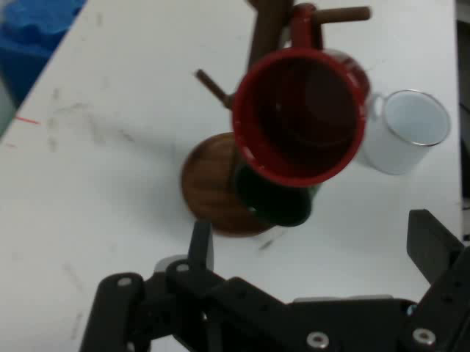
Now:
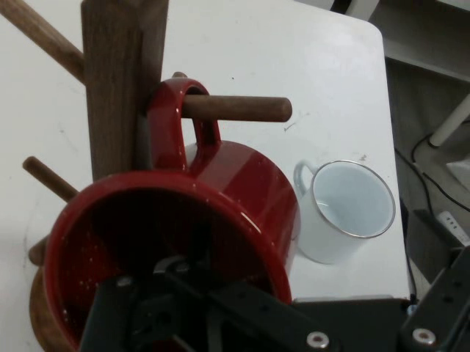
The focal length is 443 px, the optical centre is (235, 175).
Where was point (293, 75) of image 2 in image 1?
[370, 30]
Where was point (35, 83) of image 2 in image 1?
[171, 38]
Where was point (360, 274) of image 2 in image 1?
[421, 183]
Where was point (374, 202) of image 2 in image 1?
[434, 123]
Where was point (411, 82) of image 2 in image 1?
out of view
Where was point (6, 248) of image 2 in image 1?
[161, 150]
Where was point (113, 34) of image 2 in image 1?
out of view
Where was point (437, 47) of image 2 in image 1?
out of view
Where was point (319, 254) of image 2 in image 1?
[387, 165]
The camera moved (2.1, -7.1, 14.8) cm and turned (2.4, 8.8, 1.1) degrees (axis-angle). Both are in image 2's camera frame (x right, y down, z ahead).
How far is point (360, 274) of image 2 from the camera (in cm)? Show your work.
In image 1: (421, 183)
Lens distortion: small
Without the rotation = (421, 183) rotated by (-2.4, -8.8, -1.1) degrees = (346, 198)
Parallax in y = 198 - 274 = -76 px
Pixels from centre = 198 - 175 = 23 px
Depth = (focal length * move down - pixels from centre * move ahead) / parallax = (443 * (-7.1) - 23 * 14.8) / (-76) = (-3145.3 - 340.4) / (-76) = -3485.7 / (-76) = 45.9 cm
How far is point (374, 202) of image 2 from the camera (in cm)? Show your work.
In image 1: (434, 123)
Lens distortion: small
Without the rotation = (434, 123) rotated by (-2.4, -8.8, -1.1) degrees = (356, 141)
Parallax in y = 141 - 202 = -61 px
Pixels from centre = 141 - 175 = -34 px
Depth = (focal length * move down - pixels from centre * move ahead) / parallax = (443 * (-7.1) - (-34) * 14.8) / (-61) = (-3145.3 - (-503.2)) / (-61) = -2642.1 / (-61) = 43.3 cm
